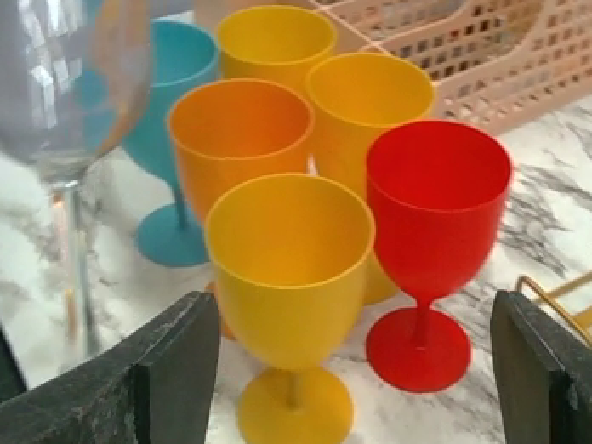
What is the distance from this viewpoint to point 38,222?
2.042 feet

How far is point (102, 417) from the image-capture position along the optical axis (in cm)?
9.1

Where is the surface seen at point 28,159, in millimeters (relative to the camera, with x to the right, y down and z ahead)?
(-90, -21, 261)

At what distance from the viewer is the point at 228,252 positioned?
0.387 meters

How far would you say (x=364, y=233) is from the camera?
0.374m

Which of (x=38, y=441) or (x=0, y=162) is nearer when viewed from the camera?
(x=38, y=441)

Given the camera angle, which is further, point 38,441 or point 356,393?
point 356,393

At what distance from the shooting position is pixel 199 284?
22.38 inches

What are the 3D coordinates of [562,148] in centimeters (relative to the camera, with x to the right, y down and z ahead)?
(25.8, -7.1, 69.0)

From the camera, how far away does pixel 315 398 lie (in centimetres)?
48.7

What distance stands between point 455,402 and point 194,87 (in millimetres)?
266

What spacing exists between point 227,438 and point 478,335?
0.190 metres

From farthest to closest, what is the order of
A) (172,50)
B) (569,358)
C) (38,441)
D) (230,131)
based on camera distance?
(172,50) > (230,131) > (569,358) > (38,441)

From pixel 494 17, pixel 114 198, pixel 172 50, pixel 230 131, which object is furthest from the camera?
pixel 494 17

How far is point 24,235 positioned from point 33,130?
1.249 feet

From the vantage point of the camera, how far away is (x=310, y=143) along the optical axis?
43.5cm

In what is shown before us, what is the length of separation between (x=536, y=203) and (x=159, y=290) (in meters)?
0.326

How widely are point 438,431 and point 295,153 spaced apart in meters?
0.202

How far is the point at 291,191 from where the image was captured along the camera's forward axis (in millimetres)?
401

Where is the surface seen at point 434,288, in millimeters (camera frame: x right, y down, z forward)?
(82, 39, 430)

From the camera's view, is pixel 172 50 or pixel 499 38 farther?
pixel 499 38

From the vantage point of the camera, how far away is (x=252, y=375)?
50.6cm

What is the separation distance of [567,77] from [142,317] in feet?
1.557
